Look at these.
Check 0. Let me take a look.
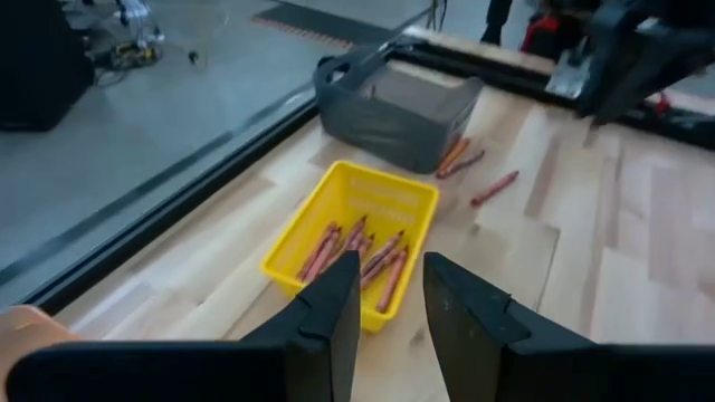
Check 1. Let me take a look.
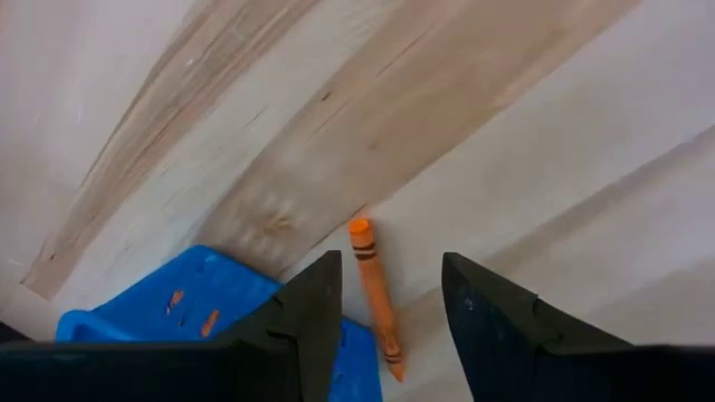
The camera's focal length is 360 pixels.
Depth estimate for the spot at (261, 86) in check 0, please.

I'd say 2.26m.

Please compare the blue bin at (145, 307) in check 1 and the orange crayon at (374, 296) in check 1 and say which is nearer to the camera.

Should be the blue bin.

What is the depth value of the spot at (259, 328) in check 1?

Depth: 0.06m.

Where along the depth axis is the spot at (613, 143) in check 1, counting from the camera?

Roughly 0.11m.

